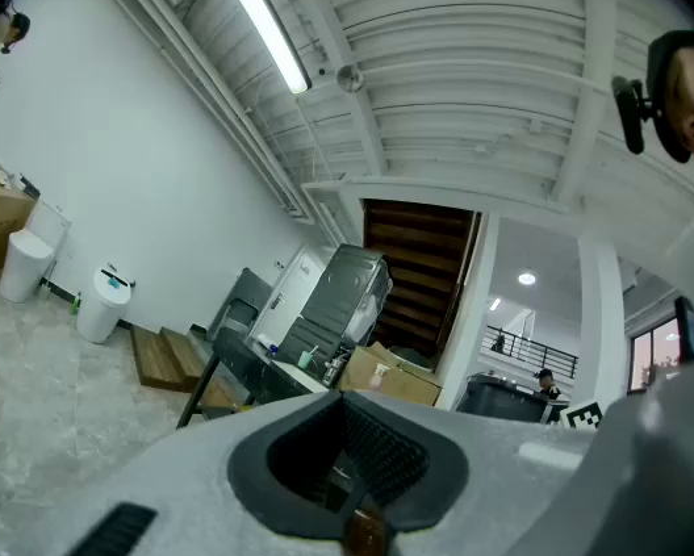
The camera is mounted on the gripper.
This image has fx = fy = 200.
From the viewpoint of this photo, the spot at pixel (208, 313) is 2.33 m away.
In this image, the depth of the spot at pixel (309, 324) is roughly 1.66 m.
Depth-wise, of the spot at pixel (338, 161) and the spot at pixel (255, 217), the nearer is the spot at pixel (338, 161).
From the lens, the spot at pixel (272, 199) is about 2.82 m away.
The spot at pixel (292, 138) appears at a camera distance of 2.16 m.
